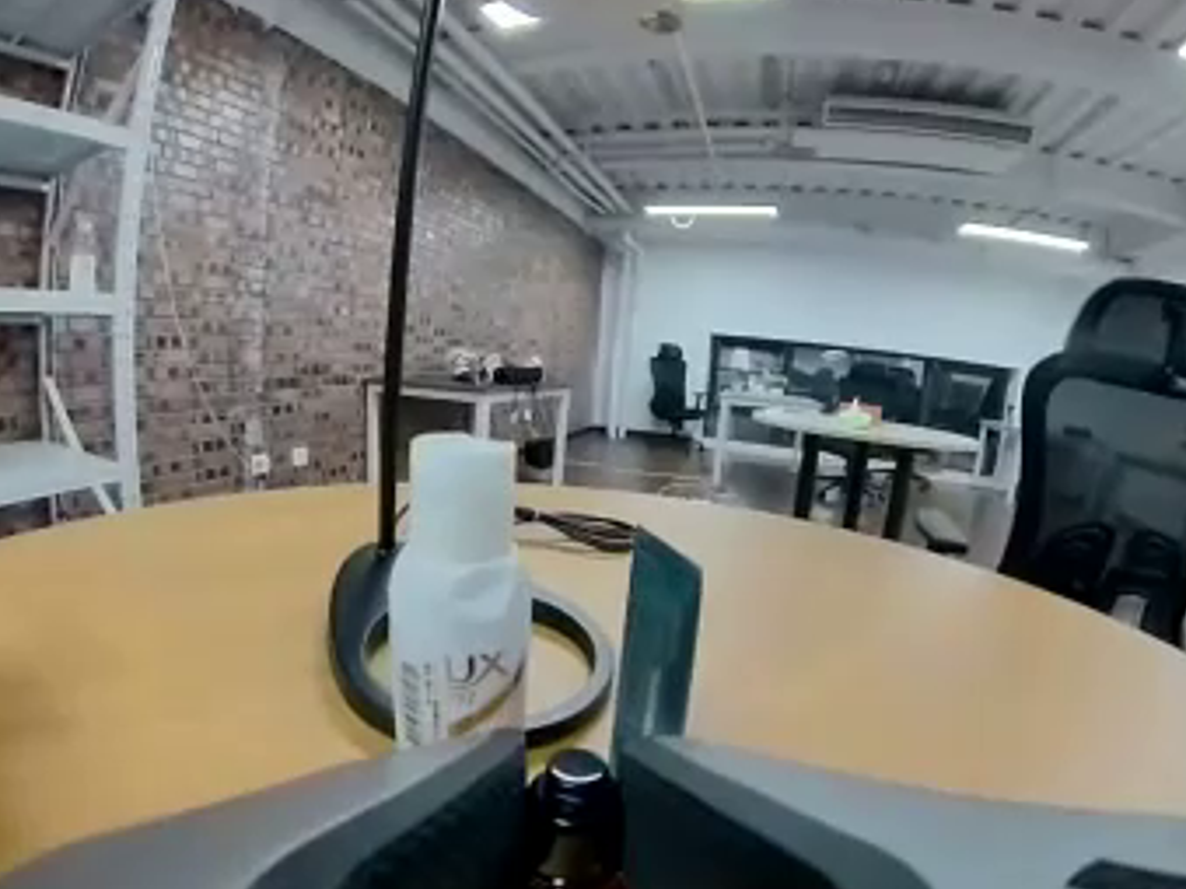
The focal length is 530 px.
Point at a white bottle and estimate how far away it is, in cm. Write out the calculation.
Position in the image: (460, 603)
Opposite edges: (390, 593), (530, 593)
Size in the image = 530 − 390 = 140 px
True size ≈ 3.7 cm
Depth = focal length × true size ÷ size in the image = 530 × 3.7 ÷ 140 = 14.0 cm
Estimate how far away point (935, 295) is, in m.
4.342
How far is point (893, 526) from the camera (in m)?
2.054
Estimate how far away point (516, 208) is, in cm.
406.8
